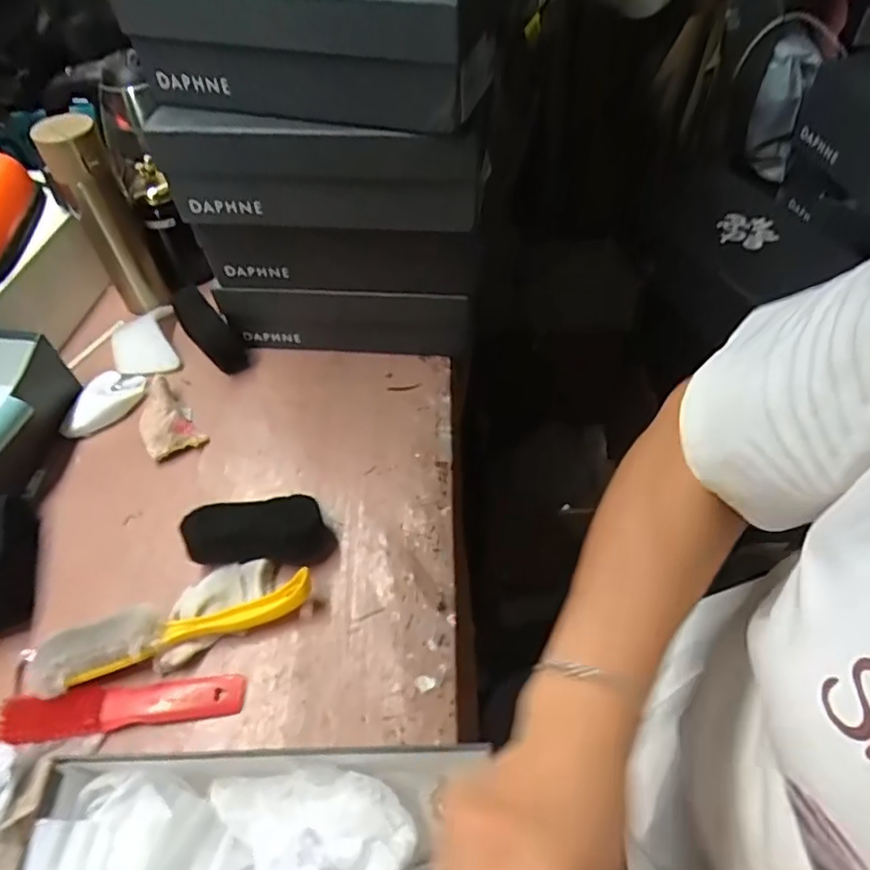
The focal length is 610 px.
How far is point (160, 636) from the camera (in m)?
0.503
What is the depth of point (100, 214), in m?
0.720
